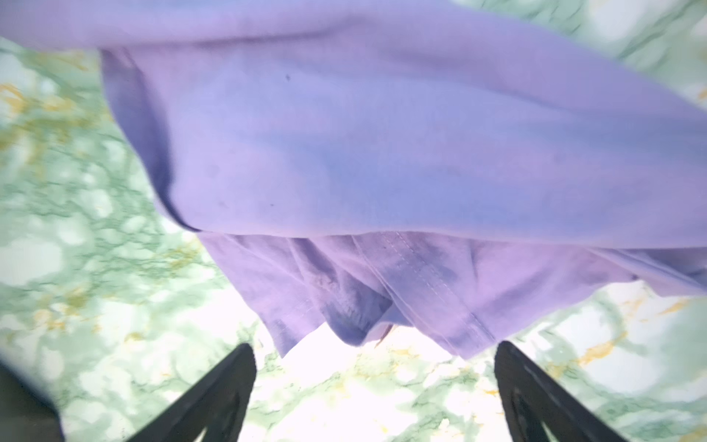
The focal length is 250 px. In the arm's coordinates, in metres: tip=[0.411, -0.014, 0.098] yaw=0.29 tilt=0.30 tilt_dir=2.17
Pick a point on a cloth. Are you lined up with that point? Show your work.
Cloth: at (408, 163)
Where the gripper would land: (378, 282)
Error right in the image ≈ 0.016 m
Error up in the image ≈ 0.067 m
Image right, in the arm's axes = (cos(yaw), sin(yaw)) = (cos(0.29), sin(0.29)) = (0.958, 0.286)
Image up, in the arm's axes = (-sin(yaw), cos(yaw)) = (-0.286, 0.958)
Move = error right × image right + error up × image up = 0.016 × (0.958, 0.286) + 0.067 × (-0.286, 0.958) = (-0.004, 0.069) m
Goal = tip + move = (0.411, -0.014) + (-0.004, 0.069) = (0.407, 0.055) m
Distance to move = √((-0.004)² + 0.069²) = 0.069 m
Lined up (within 0.02 m)? 0.069 ≥ 0.02, so no
